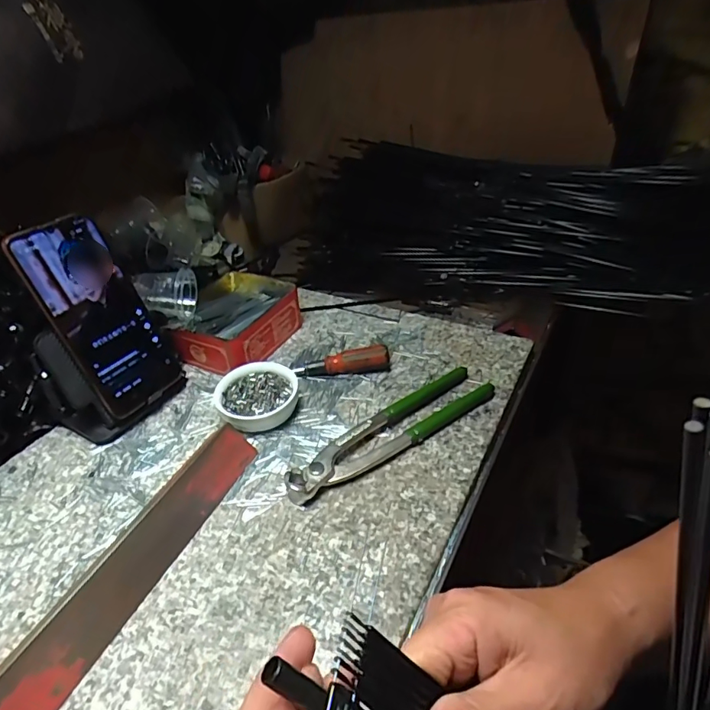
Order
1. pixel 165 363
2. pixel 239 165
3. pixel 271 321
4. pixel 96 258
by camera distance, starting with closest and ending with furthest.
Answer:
pixel 96 258 → pixel 165 363 → pixel 271 321 → pixel 239 165

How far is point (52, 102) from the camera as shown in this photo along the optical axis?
50.2 centimetres

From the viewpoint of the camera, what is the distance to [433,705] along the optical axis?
20.1 cm

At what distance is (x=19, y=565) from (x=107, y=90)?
641 mm

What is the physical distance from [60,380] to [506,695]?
0.377 metres

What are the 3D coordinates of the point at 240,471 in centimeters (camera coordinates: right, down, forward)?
(-9.1, 9.2, 38.2)

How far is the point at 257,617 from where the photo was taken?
0.955 ft

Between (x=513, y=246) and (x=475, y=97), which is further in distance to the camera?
(x=475, y=97)

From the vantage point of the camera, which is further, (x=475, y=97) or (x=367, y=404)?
(x=475, y=97)

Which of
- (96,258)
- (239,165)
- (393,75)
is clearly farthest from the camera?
(393,75)

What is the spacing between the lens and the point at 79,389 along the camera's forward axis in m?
0.396

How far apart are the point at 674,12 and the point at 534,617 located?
0.700 meters

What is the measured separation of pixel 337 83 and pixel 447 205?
0.464 meters

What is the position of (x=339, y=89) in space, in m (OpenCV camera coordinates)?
(-0.031, -0.516, 0.942)

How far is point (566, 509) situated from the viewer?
34.00 inches

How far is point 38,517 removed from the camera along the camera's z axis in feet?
1.167

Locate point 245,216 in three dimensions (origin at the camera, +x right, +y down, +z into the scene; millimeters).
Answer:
(-164, -207, 720)

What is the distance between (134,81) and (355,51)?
14.43 inches

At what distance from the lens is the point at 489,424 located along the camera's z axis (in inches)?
16.26

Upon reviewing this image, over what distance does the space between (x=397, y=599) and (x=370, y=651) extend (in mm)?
104

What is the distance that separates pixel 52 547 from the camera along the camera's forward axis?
33.5 cm

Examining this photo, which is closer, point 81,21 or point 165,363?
point 165,363

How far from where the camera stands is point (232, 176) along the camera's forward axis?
0.710m
